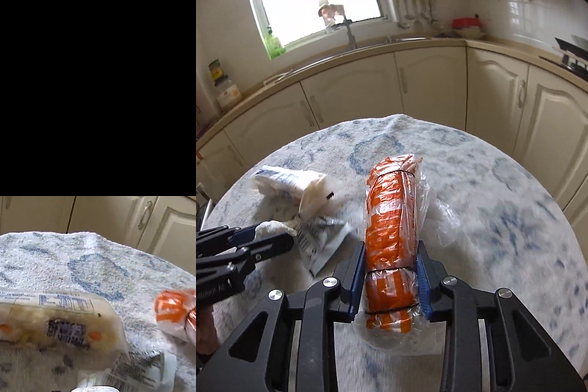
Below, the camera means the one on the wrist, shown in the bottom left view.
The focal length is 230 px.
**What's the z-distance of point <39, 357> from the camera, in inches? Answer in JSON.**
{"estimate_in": 7.1}

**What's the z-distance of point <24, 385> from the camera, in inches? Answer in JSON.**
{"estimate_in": 6.2}

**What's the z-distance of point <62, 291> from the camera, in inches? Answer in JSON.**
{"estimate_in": 10.0}

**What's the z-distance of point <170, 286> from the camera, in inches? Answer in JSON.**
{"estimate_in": 12.9}

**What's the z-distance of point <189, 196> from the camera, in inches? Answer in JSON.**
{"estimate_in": 31.7}

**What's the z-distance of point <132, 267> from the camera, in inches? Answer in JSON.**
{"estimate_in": 13.1}

